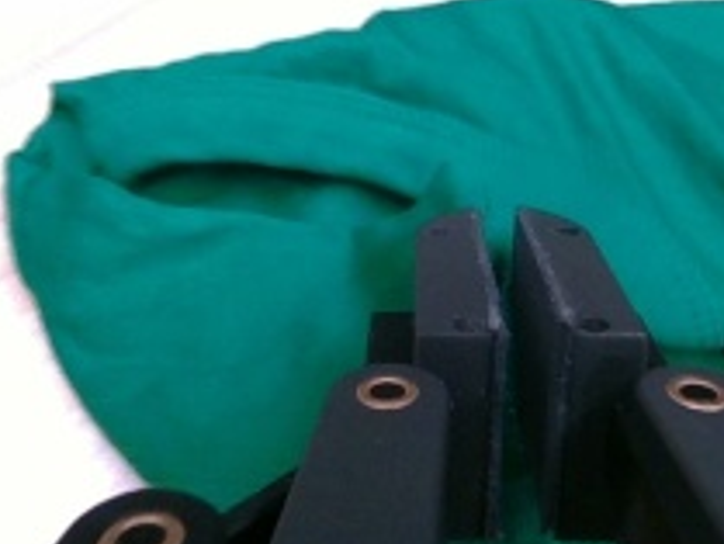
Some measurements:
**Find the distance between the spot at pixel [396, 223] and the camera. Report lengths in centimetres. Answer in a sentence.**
The range from the camera to the spot at pixel [396, 223] is 15.8 centimeters.

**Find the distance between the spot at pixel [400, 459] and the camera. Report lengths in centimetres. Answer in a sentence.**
The range from the camera to the spot at pixel [400, 459] is 6.4 centimeters.

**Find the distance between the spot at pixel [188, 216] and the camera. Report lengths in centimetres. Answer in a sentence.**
The range from the camera to the spot at pixel [188, 216] is 16.0 centimeters.

